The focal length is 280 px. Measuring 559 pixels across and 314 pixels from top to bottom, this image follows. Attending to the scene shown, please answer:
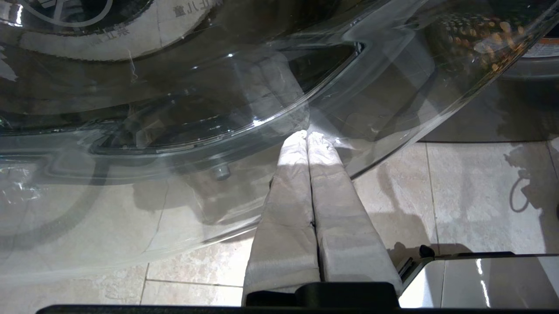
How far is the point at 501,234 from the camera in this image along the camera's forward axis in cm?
69.2
